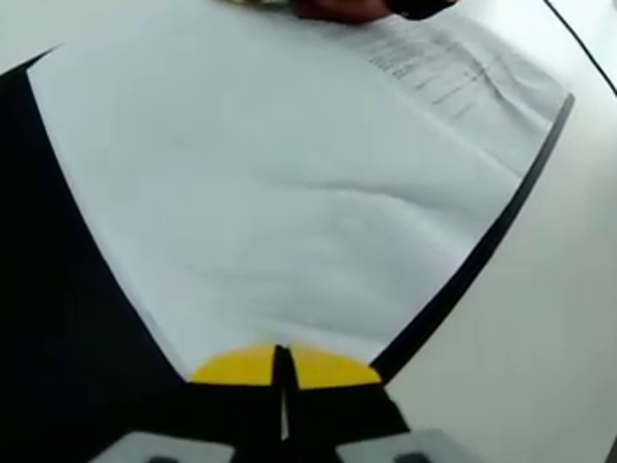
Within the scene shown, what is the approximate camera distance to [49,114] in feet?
0.58

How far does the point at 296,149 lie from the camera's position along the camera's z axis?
0.587ft

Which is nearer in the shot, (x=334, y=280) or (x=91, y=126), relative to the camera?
(x=334, y=280)

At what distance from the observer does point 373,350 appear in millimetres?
132

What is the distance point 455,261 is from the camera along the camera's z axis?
0.15m

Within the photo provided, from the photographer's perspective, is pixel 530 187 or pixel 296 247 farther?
pixel 530 187

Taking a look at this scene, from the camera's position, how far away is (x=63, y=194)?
0.15 metres

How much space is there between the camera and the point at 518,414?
123mm

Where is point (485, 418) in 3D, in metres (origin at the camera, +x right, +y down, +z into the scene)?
(0.071, 0.078, 0.123)

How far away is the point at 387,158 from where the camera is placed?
0.595 ft

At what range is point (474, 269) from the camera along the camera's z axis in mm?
159

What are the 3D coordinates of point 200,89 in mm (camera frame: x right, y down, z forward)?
(-64, -82, 198)

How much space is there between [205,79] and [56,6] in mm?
256

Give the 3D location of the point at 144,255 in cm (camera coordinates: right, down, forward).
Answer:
(-6.6, 1.2, 14.0)

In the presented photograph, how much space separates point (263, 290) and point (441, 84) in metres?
0.18

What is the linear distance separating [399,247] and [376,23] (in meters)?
0.21

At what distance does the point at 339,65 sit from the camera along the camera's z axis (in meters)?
0.22

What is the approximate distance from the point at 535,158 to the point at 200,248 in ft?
0.66

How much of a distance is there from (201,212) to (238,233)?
1.9 centimetres

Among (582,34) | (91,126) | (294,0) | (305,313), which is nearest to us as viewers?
(305,313)

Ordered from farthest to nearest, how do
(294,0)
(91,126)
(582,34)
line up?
(582,34) > (294,0) > (91,126)

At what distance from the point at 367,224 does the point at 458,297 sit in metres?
0.05

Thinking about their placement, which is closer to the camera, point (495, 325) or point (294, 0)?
point (495, 325)
